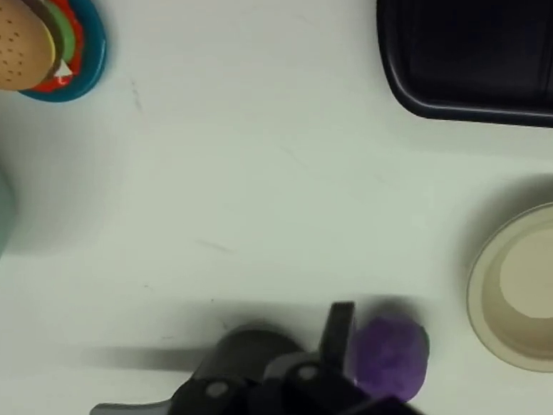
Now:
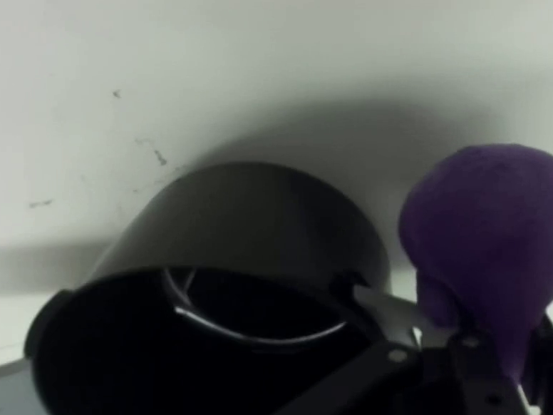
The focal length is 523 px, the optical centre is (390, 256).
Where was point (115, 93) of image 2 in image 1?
[212, 301]
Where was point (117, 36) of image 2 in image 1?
[219, 281]
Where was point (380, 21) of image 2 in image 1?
[327, 288]
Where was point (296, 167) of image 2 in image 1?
[285, 336]
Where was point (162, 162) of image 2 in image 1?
[226, 328]
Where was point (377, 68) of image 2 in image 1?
[324, 304]
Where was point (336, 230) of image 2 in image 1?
hidden
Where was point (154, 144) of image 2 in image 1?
[224, 321]
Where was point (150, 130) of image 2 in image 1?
[224, 315]
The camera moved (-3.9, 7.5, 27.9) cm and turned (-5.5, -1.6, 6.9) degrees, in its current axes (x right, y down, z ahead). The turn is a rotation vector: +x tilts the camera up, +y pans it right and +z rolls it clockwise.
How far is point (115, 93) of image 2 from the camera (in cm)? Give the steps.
In image 1: (212, 301)
Lens distortion: small
Without the rotation = (212, 301) rotated by (5.5, 1.6, -6.9) degrees = (233, 270)
Shift in y = 270 - 93 = 177 px
Pixels from centre = 270 - 256 = 14 px
Depth = (focal length × move down - pixels from centre × move ahead) / shift = (523 × 7.5 - 14 × 27.9) / 177 = (3922.5 - 390.6) / 177 = 3531.9 / 177 = 20.0 cm
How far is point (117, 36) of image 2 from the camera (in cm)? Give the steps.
In image 1: (219, 281)
Lens distortion: small
Without the rotation = (219, 281) rotated by (5.5, 1.6, -6.9) degrees = (236, 250)
Shift in y = 250 - 36 = 214 px
Pixels from centre = 250 - 256 = -6 px
Depth = (focal length × move down - pixels from centre × move ahead) / shift = (523 × 7.5 - (-6) × 27.9) / 214 = (3922.5 - (-167.4)) / 214 = 4089.9 / 214 = 19.1 cm
